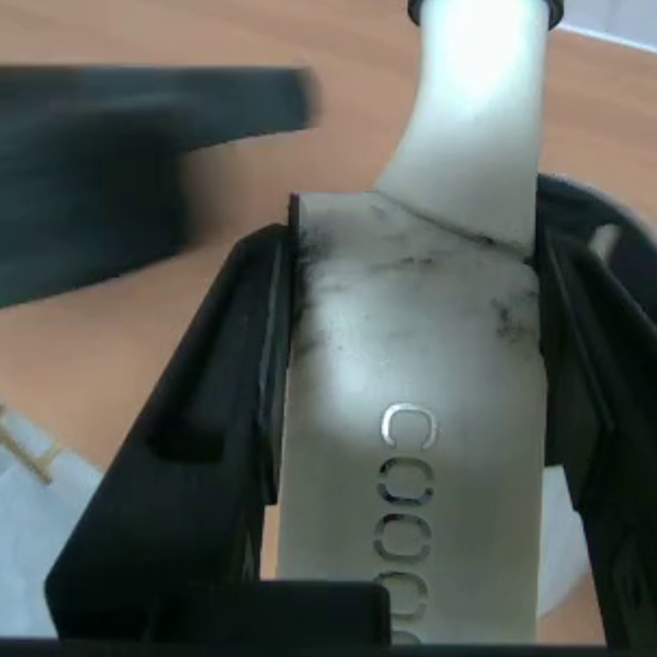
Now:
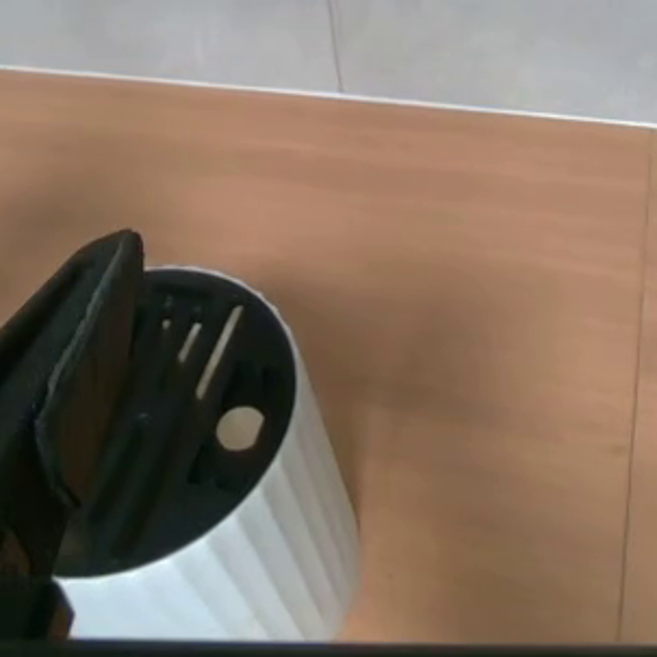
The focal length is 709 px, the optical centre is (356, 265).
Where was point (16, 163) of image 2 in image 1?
[260, 50]
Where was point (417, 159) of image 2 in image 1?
out of view
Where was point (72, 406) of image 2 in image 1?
on the gripper
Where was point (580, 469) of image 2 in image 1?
out of view
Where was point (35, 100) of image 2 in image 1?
out of view
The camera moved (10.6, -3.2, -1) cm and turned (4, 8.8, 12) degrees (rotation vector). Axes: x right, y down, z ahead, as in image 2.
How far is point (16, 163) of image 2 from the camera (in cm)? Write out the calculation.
In image 1: (260, 50)
Lens distortion: small
Corrected for the turn = (260, 50) rotated by (-4, -8.8, -12) degrees = (110, 132)
Disparity in x = 110 − 16 = 94 px
Pixels from centre = 110 − 356 = -246 px
Depth = (focal length × move right − pixels from centre × move ahead) ÷ disparity = (709 × 10.6 − (-246) × (-1)) ÷ 94 = (7515.4 − 246) ÷ 94 = 7269.4 ÷ 94 = 77.3 cm
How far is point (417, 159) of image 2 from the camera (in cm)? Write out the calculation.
In image 1: out of view, so can't triangulate
Depth by eye ≈ 67.0 cm
